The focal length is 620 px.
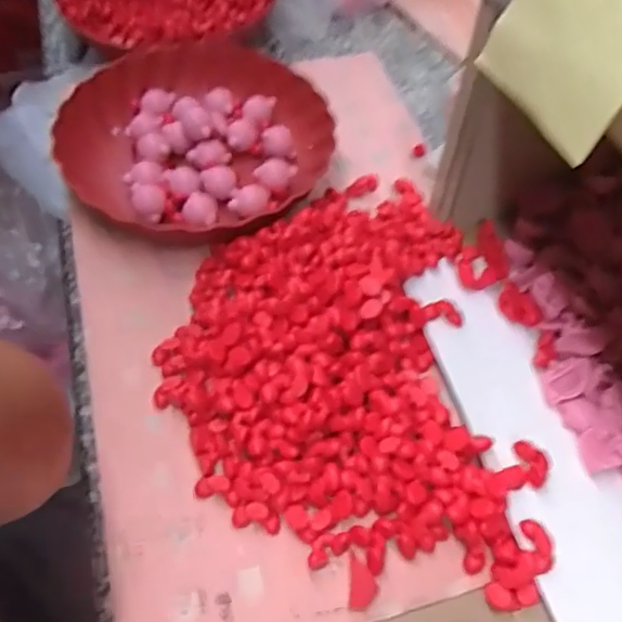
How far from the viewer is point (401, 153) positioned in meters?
0.611

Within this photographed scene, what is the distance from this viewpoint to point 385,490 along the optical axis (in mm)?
399

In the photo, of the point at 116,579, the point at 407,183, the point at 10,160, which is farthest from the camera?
the point at 10,160

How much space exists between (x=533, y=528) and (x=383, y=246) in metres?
0.227

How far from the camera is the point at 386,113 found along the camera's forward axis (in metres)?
0.652

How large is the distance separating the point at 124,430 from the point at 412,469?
0.671 feet

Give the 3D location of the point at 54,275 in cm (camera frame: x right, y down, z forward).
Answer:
(-49.8, -6.8, 120.7)

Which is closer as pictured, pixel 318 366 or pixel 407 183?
pixel 318 366

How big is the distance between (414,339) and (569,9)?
248 millimetres

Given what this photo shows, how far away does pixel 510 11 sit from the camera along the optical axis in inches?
12.48

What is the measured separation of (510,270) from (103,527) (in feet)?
1.159

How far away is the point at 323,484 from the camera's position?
0.399m

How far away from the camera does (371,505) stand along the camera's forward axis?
0.403 metres

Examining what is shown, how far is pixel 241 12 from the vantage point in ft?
2.155

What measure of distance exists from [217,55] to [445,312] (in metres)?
0.377

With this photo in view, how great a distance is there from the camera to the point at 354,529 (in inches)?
15.52

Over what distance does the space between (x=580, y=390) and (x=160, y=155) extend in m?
0.412

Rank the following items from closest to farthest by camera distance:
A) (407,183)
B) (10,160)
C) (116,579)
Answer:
(116,579) → (407,183) → (10,160)

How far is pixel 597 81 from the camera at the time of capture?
281mm

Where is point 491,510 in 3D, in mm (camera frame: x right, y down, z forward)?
(112, 124, 384)

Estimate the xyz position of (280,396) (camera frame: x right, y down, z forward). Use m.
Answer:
(-0.021, 0.057, 0.418)

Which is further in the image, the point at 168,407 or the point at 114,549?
the point at 168,407

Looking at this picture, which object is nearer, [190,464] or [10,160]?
[190,464]
